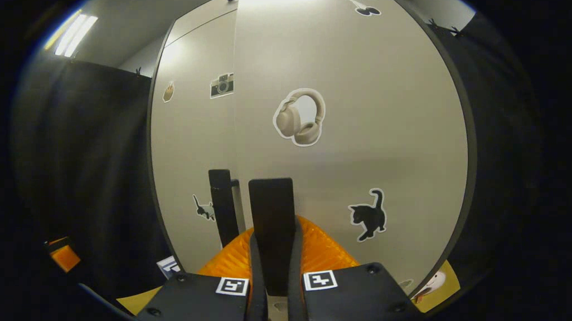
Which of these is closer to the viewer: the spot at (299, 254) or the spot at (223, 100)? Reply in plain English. Comparing the spot at (299, 254) and the spot at (223, 100), the smaller distance from the camera belongs to the spot at (299, 254).
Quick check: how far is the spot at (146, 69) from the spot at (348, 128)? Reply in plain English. Measured in 3D, the distance from the spot at (146, 69) to the spot at (348, 128) is 226.9 centimeters.
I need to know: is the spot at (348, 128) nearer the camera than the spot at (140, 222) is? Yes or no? Yes
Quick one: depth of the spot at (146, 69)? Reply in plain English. From the viewpoint of this photo, the spot at (146, 69) is 129.5 centimeters away.
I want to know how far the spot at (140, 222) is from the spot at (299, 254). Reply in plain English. distance from the spot at (140, 222) to the spot at (299, 254) is roughly 87.4 centimeters
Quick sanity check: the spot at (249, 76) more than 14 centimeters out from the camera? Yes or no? Yes
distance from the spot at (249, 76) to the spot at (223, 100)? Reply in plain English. As the crow flies, the spot at (249, 76) to the spot at (223, 100) is 5.6 centimeters.
